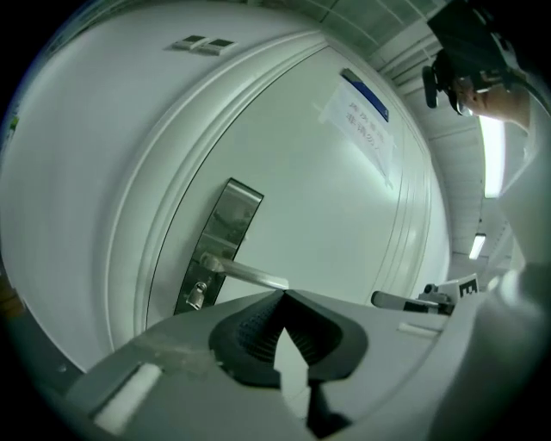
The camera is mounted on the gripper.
depth from camera for the surface at x=211, y=119
Report lengths in cm. No need to be exact. Answer in JSON. -> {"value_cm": 19}
depth from camera for the surface at x=354, y=155
Report lengths in cm. No need to be exact. Answer in JSON. -> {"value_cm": 31}
depth from camera for the small key at x=197, y=296
Report lengths in cm. No need to be exact. Answer in JSON. -> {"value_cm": 19}
depth from camera for the surface at x=343, y=134
Report lengths in cm. No need to be exact. Answer in JSON. -> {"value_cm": 30}
depth from camera for the surface at x=201, y=229
Report lengths in cm. No need to be exact. Answer in JSON. -> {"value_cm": 21}
depth from camera for the surface at x=350, y=169
Report lengths in cm. No need to be exact. Answer in JSON. -> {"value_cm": 30}
